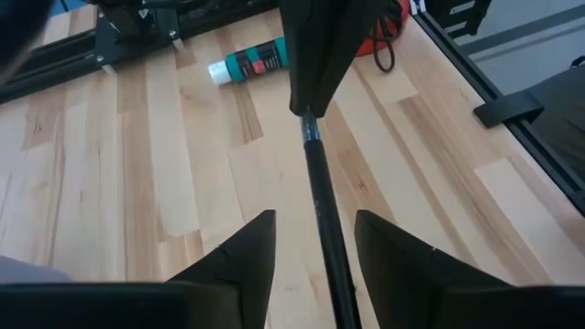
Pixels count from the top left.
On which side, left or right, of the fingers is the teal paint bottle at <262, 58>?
My answer: left.
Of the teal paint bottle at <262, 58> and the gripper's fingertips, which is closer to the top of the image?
The teal paint bottle at <262, 58> is nearer the top of the image than the gripper's fingertips.
